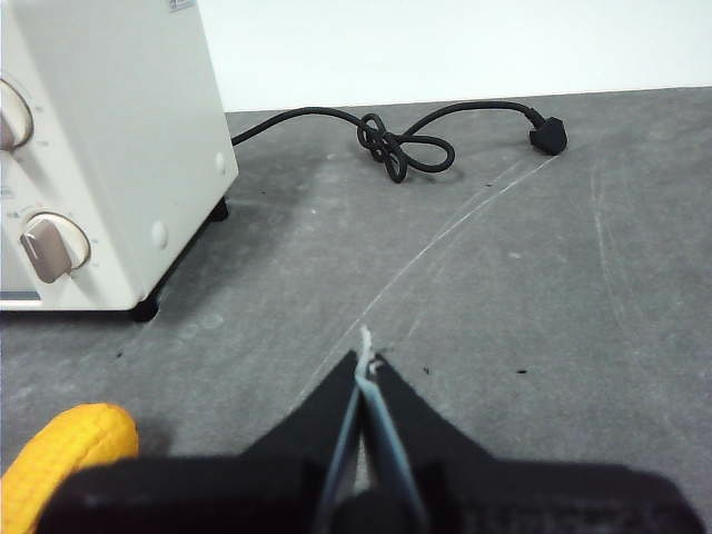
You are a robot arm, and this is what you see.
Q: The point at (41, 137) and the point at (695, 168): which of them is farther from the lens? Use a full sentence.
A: Given the point at (41, 137) and the point at (695, 168), the farther one from the lens is the point at (695, 168).
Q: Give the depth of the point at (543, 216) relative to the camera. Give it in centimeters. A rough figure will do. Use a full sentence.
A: The point at (543, 216) is at a depth of 42 cm.
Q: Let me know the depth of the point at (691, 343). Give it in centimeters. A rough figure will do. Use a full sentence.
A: Looking through the camera, the point at (691, 343) is about 29 cm away.
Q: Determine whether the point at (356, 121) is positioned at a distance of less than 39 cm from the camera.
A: Nope.
